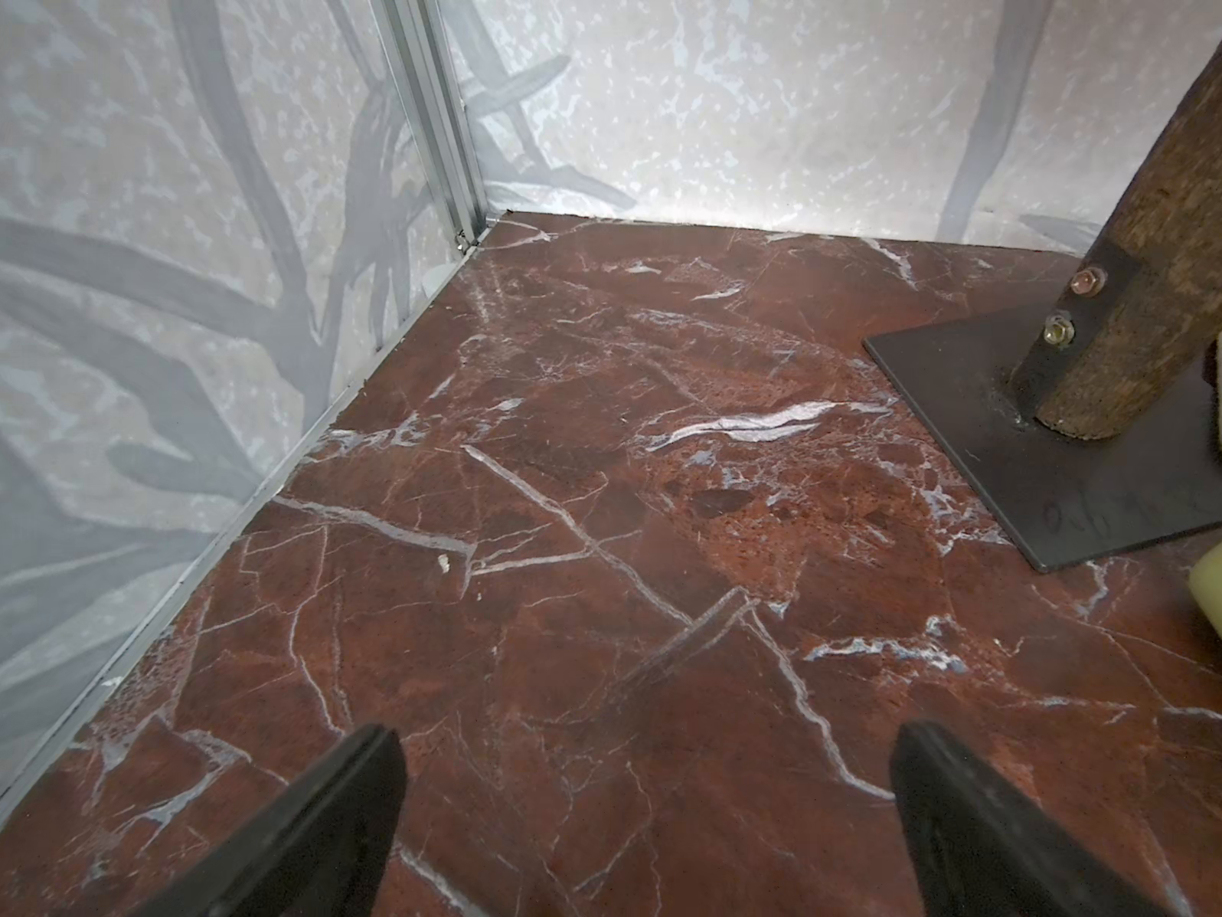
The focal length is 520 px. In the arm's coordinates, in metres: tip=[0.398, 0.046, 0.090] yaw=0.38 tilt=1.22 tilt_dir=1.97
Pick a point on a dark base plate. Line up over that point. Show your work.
Dark base plate: pixel (1080, 499)
Spot straight below the gripper: (656, 834)
Error right in the picture ≈ 0.182 m
Error up in the picture ≈ 0.108 m
Picture right, in the arm's axes = (cos(yaw), sin(yaw)) = (cos(0.38), sin(0.38)) = (0.929, 0.371)
Picture up, in the arm's axes = (-sin(yaw), cos(yaw)) = (-0.371, 0.929)
Move = error right × picture right + error up × picture up = 0.182 × (0.929, 0.371) + 0.108 × (-0.371, 0.929) = (0.129, 0.168) m
New position = tip + move = (0.398, 0.046) + (0.129, 0.168) = (0.527, 0.214) m
Length of the move = √(0.129² + 0.168²) = 0.212 m
Already lined up (within 0.02 m)? 0.212 ≥ 0.02, so no
